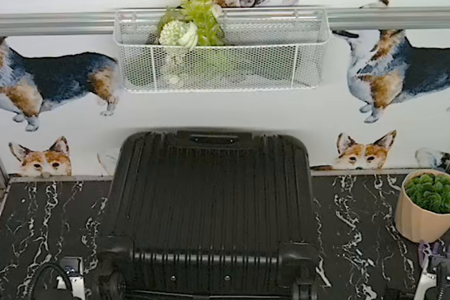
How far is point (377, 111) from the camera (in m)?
1.153
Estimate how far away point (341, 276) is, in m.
1.048
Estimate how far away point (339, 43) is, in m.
1.015
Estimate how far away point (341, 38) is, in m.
1.014
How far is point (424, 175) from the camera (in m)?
1.080
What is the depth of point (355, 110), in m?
1.148
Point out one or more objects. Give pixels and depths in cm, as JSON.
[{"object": "green artificial succulent plant", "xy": [435, 193], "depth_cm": 104.7}, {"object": "peach plastic flower pot", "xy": [418, 225], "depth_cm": 103.9}, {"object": "artificial fern with white flower", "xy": [180, 35], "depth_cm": 84.4}]
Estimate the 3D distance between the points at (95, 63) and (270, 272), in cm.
60.2
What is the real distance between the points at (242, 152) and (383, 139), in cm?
44.9
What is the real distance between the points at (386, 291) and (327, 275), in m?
0.181
